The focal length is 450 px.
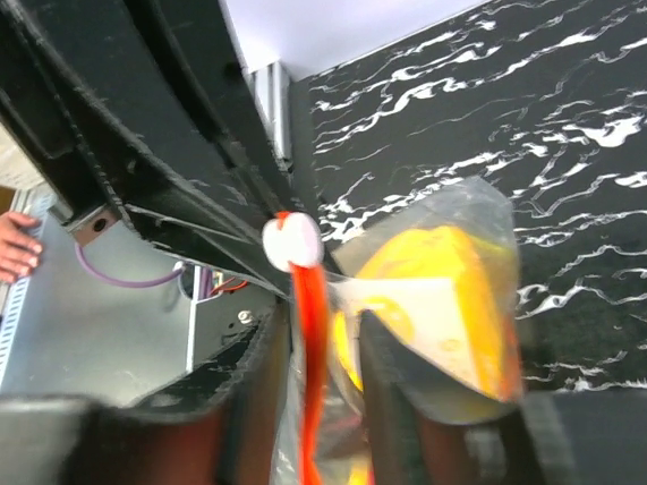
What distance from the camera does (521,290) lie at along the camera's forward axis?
36.6 centimetres

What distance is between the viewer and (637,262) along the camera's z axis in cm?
33.9

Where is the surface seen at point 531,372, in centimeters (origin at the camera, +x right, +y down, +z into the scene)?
(16.0, 9.9, 33.5)

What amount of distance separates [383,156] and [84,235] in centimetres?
37.9

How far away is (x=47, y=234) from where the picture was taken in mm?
730

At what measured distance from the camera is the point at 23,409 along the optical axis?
3.3 cm

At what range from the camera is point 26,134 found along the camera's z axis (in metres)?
0.128

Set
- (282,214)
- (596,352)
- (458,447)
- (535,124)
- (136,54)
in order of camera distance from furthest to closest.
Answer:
(535,124)
(596,352)
(282,214)
(136,54)
(458,447)

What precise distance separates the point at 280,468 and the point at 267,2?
1.809 feet

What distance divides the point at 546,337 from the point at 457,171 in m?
0.181

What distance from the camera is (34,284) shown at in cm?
67.8

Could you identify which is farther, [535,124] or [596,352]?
[535,124]

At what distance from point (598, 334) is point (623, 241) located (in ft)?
0.261

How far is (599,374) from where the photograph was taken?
31.6 cm

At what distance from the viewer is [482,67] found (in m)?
0.490

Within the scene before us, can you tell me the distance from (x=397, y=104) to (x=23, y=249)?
24.59 inches

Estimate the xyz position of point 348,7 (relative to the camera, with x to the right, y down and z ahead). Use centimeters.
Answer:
(3.3, -31.0, 59.4)

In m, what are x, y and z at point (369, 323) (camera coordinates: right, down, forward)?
(0.013, 0.023, 0.123)

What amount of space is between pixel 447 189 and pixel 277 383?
35.6 centimetres

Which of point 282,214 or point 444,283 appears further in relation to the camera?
point 444,283

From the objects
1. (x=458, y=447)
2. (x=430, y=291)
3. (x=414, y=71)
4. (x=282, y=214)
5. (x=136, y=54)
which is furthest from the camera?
(x=414, y=71)

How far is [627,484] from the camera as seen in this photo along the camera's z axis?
0.029 metres

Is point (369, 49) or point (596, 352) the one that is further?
point (369, 49)
